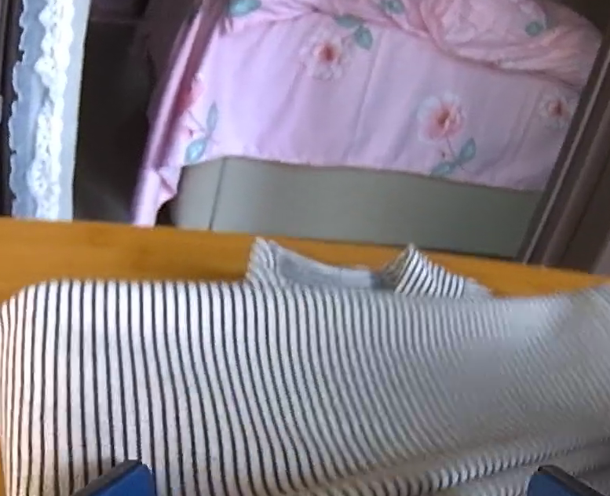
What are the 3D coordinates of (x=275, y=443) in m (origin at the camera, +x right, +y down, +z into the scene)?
(-0.009, 0.058, 0.169)

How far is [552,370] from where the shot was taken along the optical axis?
22.8 cm

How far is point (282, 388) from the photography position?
0.604 ft

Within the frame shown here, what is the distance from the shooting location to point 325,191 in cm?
130.5

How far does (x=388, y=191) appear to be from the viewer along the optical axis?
1.350 m

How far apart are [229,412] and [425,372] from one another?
0.074m

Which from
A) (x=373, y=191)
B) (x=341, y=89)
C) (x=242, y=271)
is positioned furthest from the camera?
(x=373, y=191)

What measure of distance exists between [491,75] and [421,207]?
0.362 metres

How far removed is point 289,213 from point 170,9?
2.119ft

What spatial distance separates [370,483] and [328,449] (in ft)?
0.059

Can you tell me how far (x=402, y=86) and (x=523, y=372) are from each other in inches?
41.70

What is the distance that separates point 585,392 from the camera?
0.220 meters

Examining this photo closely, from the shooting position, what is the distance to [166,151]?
1.123 meters

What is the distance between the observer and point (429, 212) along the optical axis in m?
1.412

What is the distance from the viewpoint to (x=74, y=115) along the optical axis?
29.64 inches

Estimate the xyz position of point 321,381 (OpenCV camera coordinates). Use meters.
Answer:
(0.005, 0.044, 0.191)

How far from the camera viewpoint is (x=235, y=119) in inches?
44.83

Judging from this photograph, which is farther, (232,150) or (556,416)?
(232,150)

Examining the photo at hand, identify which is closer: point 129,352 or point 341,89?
point 129,352

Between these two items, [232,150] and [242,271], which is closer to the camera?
[242,271]

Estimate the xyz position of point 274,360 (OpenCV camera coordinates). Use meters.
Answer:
(-0.010, 0.037, 0.192)

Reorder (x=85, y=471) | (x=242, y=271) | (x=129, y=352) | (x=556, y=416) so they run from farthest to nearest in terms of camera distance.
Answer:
(x=242, y=271)
(x=556, y=416)
(x=129, y=352)
(x=85, y=471)

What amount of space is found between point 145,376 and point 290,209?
1141 mm
